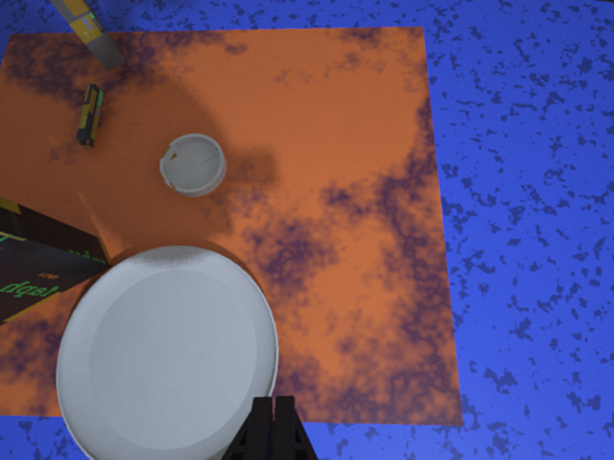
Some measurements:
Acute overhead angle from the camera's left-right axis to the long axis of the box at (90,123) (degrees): 89 deg
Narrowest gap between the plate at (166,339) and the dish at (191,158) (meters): 0.042 m
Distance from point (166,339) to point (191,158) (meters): 0.141 m
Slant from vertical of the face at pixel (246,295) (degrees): 69 deg
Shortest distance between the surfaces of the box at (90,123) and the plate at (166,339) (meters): 0.108 m
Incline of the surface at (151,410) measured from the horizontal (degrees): 0 deg
